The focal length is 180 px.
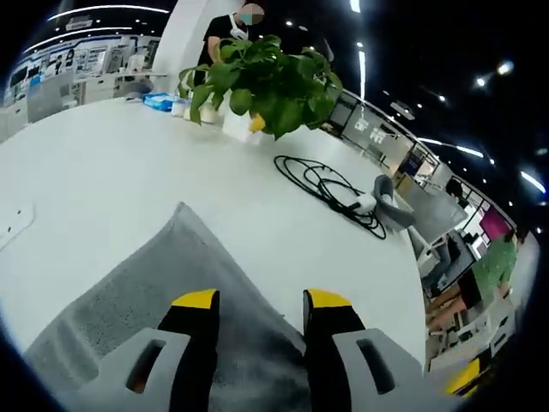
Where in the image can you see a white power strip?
[15, 224]

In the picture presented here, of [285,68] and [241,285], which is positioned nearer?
[241,285]

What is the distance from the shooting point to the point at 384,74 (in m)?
2.875

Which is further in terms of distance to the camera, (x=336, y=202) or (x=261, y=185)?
(x=336, y=202)

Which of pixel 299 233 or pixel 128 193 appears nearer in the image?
pixel 128 193

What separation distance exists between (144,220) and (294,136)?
0.626 metres

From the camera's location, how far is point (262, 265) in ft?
0.624

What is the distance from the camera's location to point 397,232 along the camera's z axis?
39.3 centimetres

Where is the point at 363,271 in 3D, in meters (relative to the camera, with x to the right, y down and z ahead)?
(0.147, 0.100, 0.244)

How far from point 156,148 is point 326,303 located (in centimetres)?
34.0

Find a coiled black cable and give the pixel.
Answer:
(331, 185)

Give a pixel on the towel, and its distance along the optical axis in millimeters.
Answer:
(171, 283), 134 millimeters

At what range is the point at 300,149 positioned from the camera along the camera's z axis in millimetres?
561

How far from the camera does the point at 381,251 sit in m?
0.310

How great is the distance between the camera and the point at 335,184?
45.5 cm

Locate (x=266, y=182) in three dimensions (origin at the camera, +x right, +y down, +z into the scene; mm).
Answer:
(-6, -46, 323)

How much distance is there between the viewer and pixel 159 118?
14.67 inches

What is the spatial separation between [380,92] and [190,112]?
5.158m

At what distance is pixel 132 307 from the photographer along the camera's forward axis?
100 millimetres

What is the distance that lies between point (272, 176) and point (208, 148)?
0.464 ft

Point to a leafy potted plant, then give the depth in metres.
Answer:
(267, 76), 0.299 metres
